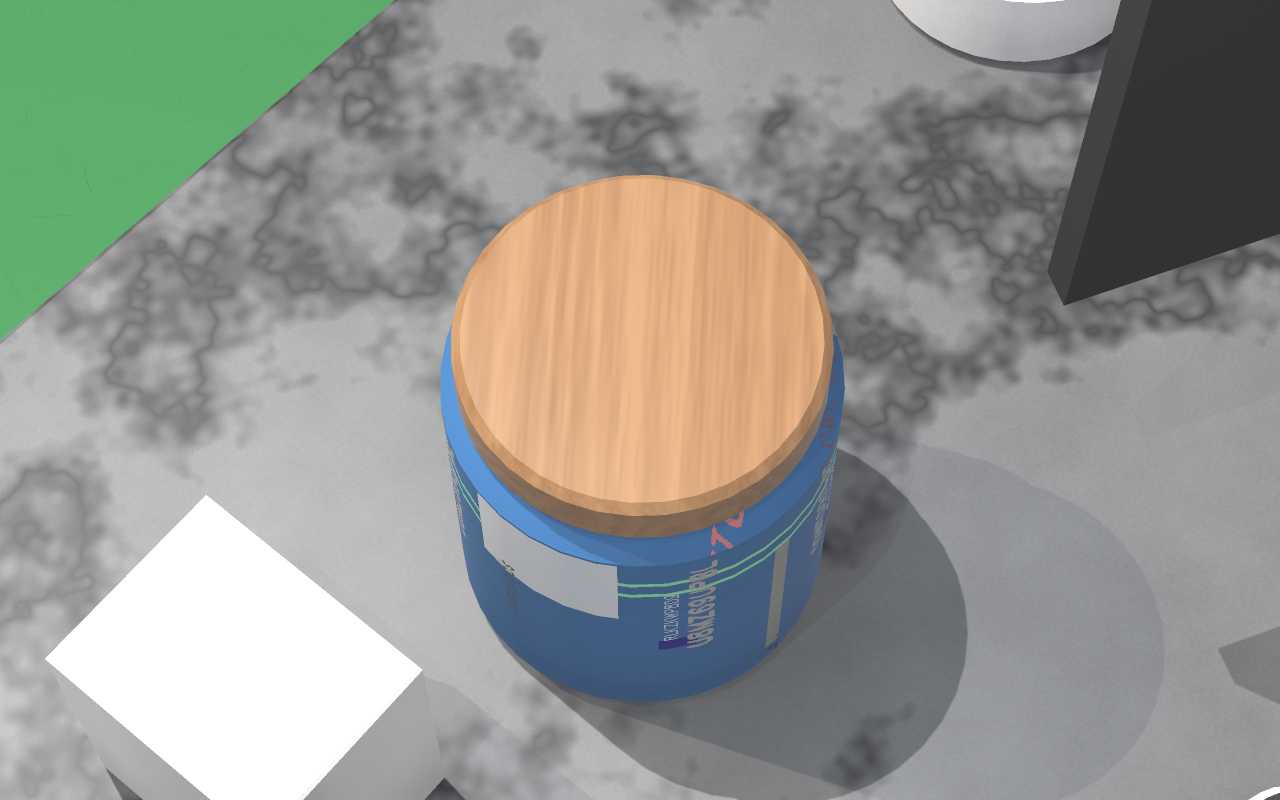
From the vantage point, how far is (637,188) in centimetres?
58.3

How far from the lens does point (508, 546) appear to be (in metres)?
0.585

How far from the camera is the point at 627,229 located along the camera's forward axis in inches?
22.77

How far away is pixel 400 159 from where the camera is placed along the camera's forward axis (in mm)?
711

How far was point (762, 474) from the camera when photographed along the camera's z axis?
556mm

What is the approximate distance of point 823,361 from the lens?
1.854 ft

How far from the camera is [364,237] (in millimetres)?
701

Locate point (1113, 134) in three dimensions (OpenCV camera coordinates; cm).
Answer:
(8.2, -4.6, 48.3)

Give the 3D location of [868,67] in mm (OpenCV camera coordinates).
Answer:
(59, -87, 723)

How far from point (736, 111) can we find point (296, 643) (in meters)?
0.211

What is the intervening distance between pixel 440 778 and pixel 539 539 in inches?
3.61

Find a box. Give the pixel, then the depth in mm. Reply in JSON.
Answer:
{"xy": [243, 680], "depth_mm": 573}

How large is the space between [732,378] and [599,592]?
0.056 m

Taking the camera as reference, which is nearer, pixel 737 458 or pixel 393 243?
pixel 737 458

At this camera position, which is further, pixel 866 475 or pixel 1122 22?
pixel 866 475

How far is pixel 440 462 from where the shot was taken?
0.674m

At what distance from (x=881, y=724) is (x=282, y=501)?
15.3 centimetres

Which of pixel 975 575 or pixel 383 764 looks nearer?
pixel 383 764
